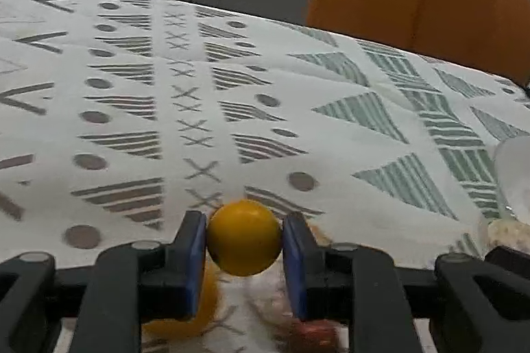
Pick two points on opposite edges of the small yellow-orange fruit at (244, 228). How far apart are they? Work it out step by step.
Real span ≈ 2.2 cm
Edge pixels: (244, 199), (244, 277)
Span in pixels = 277 - 199 = 78 px
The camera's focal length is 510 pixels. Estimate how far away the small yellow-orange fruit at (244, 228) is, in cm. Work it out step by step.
Depth = focal length * real span / span in pixels = 510 * 2.2 / 78 = 14.4 cm
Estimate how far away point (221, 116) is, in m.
0.347
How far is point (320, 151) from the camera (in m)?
0.340
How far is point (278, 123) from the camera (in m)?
0.363
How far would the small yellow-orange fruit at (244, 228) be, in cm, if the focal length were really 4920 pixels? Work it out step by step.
Depth = focal length * real span / span in pixels = 4920 * 2.2 / 78 = 138.8 cm
